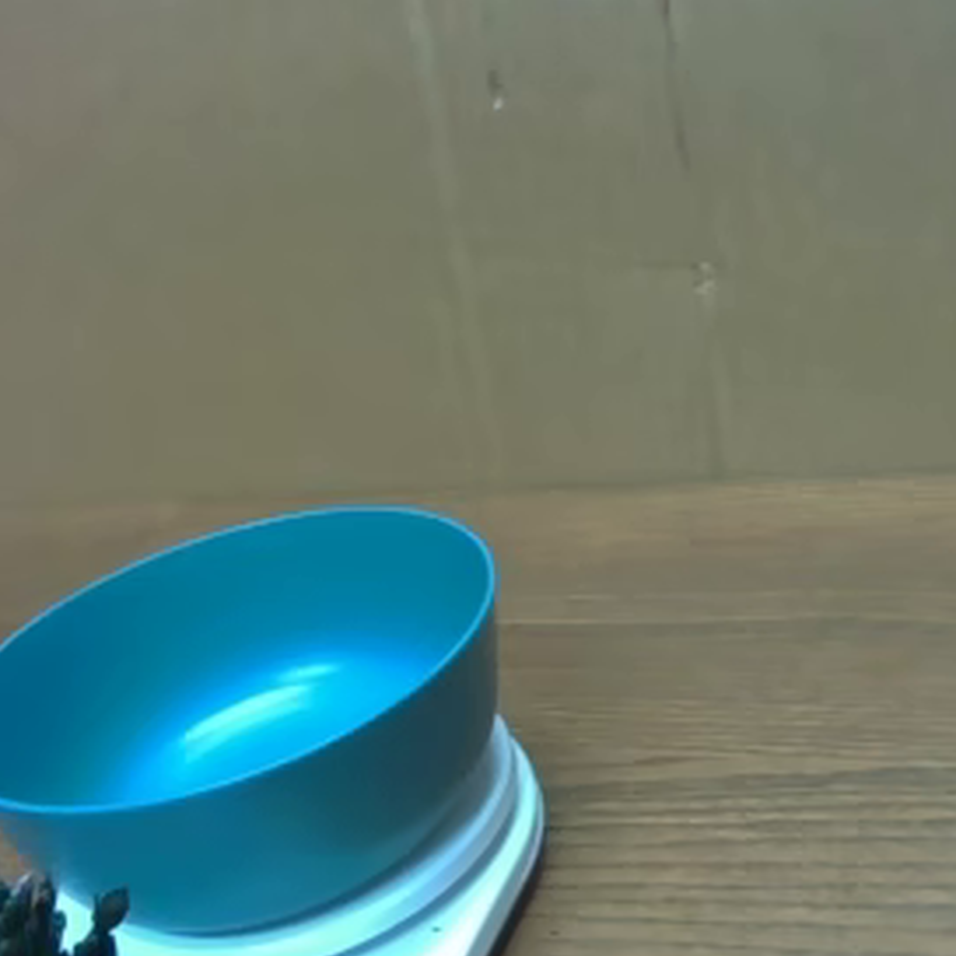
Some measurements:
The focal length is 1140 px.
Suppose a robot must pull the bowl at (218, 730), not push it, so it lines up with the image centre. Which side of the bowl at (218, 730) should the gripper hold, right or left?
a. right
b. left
a. right
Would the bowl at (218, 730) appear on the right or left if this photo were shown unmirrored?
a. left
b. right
a. left
